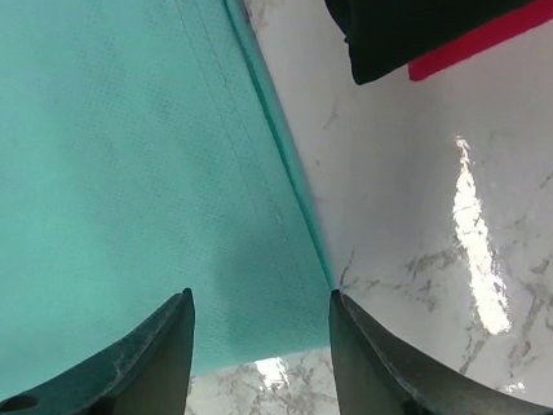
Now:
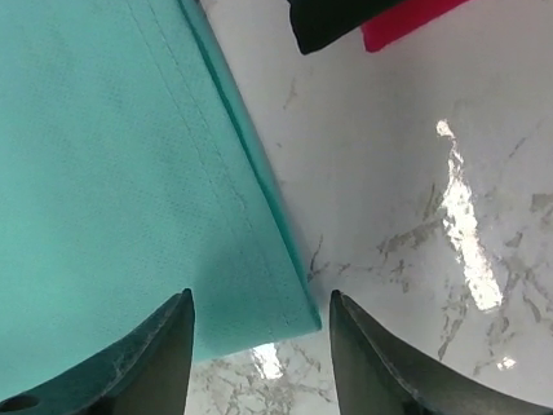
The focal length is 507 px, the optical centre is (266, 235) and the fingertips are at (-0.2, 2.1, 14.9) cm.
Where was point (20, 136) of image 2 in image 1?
[67, 140]
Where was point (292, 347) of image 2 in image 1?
[317, 357]
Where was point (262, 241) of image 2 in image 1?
[297, 253]
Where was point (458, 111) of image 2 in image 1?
[493, 141]
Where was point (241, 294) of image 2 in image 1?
[273, 303]
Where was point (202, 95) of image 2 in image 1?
[247, 110]
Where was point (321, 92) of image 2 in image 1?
[362, 115]
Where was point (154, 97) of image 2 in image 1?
[200, 110]
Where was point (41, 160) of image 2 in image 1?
[87, 164]
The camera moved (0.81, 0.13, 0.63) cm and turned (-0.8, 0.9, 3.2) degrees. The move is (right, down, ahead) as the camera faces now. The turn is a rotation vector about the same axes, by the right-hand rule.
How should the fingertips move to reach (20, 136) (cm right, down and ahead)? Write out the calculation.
In image 1: (67, 140)
Lens distortion: small
Corrected for the turn = (67, 140) rotated by (0.8, -0.9, -3.2) degrees = (52, 144)
Disparity in x = 52 - 20 = 32 px
Pixels from centre = 52 - 266 = -214 px
Depth = (focal length * move right - pixels from centre * move ahead) / disparity = (507 * 0.81 - (-214) * 0.63) / 32 = (410.67 - (-134.82)) / 32 = 545.49 / 32 = 17.0 cm
Right of the camera = (x - centre x) * depth / focal length = (20 - 266) * 17.0 / 507 = -8.2 cm
Down from the camera = (y - centre y) * depth / focal length = (136 - 235) * 17.0 / 507 = -3.3 cm
Offset = (right, down, depth) - fingertips = (-8.2, -3.3, 17.0) - (-0.2, 2.1, 14.9) = (-8.0, -5.4, 2.1) cm
Would closing now pinch that exact spot? no
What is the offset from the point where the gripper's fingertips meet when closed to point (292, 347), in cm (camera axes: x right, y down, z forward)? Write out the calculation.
In image 1: (317, 357)
Lens distortion: small
Corrected for the turn = (317, 357) rotated by (0.8, -0.9, -3.2) degrees = (315, 347)
Disparity in x = 315 - 292 = 23 px
Pixels from centre = 315 - 266 = 49 px
Depth = (focal length * move right - pixels from centre * move ahead) / disparity = (507 * 0.81 - 49 * 0.63) / 23 = (410.67 - 30.87) / 23 = 379.8 / 23 = 16.5 cm
Right of the camera = (x - centre x) * depth / focal length = (292 - 266) * 16.5 / 507 = 0.8 cm
Down from the camera = (y - centre y) * depth / focal length = (347 - 235) * 16.5 / 507 = 3.6 cm
Offset = (right, down, depth) - fingertips = (0.8, 3.6, 16.5) - (-0.2, 2.1, 14.9) = (1.0, 1.5, 1.6) cm
Would closing now pinch that exact spot? no
